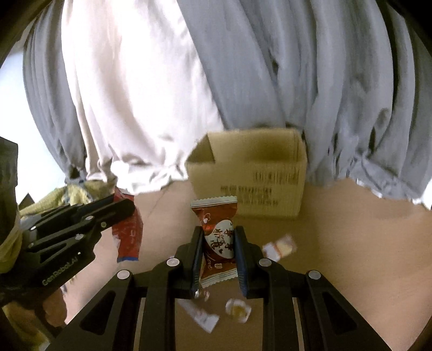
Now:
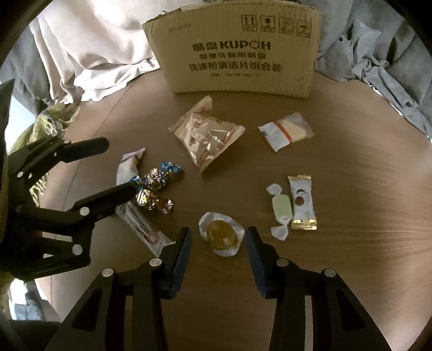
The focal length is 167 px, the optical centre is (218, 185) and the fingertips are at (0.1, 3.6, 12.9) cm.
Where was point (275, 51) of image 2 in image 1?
[274, 194]
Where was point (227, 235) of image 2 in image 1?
[241, 310]
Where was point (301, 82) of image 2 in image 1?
[292, 210]
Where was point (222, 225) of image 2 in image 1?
[239, 307]
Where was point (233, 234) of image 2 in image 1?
[245, 311]
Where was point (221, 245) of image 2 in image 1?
[238, 316]
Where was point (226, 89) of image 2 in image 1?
[241, 213]
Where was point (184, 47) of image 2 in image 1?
[214, 186]
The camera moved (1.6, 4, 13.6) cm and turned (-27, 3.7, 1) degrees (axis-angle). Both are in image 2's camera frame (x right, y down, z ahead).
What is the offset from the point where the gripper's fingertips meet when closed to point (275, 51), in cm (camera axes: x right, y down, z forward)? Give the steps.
Match in image 1: (274, 194)
Lens distortion: too large to triangulate
Depth by eye: about 14.9 cm
Right of the camera: about 7.2 cm
Down from the camera: about -16.8 cm
Offset = (right, down, depth) - fingertips = (7.2, -16.8, 14.9) - (0.1, 3.6, 12.9) = (7.1, -20.4, 2.0) cm
Is that point where the fingertips would close? no
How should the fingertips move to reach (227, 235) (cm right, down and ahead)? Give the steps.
Match in image 1: (241, 310)
Lens distortion: too large to triangulate
Depth by eye: about 14.2 cm
Right of the camera: about 0.8 cm
Down from the camera: about 4.4 cm
Offset = (right, down, depth) - fingertips = (0.8, 4.4, 14.2) - (0.1, 3.6, 12.9) = (0.7, 0.8, 1.3) cm
Is that point where the fingertips would close? maybe
